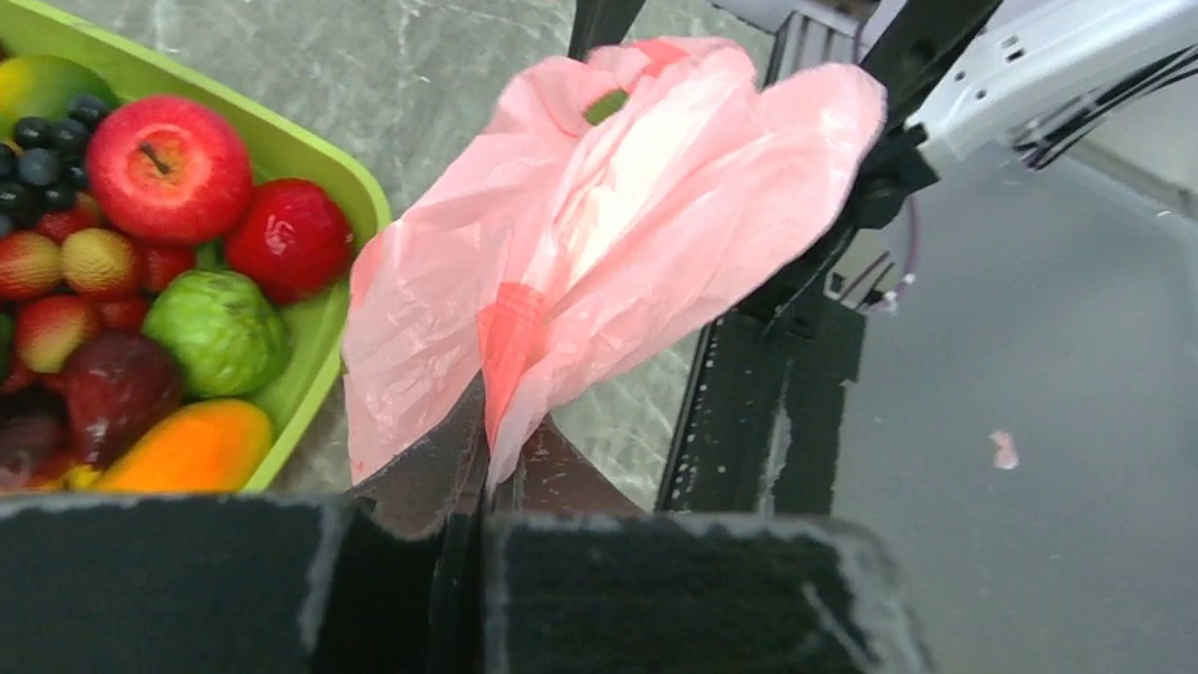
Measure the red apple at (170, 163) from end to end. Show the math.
Real size ≈ 7.6 cm
Endpoints: (170, 95), (170, 245)
Size in pixels = 245 - 95 = 150 px
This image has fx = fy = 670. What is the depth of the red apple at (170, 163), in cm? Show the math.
Distance = focal length * real size / size in pixels = 670 * 7.6 / 150 = 33.9 cm
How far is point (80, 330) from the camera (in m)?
0.329
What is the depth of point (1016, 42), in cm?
39.7
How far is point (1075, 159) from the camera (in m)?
0.741
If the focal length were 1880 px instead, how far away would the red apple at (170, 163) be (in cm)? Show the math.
Distance = focal length * real size / size in pixels = 1880 * 7.6 / 150 = 95.3 cm
